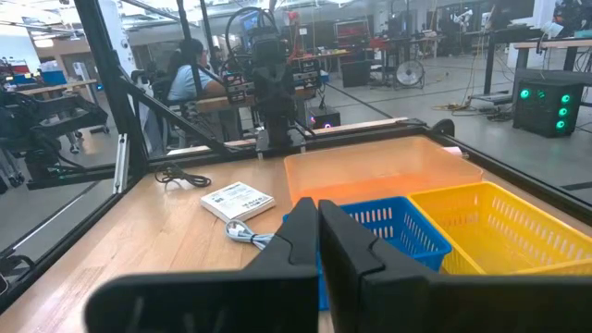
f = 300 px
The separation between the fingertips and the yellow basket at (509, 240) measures 33.2cm.
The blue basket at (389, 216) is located 29.1cm from the end effector's fingertips.
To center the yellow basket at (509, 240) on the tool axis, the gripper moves 23.2cm right and 14.1cm down.
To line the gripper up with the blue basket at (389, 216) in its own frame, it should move 10.7cm right and 13.5cm down.
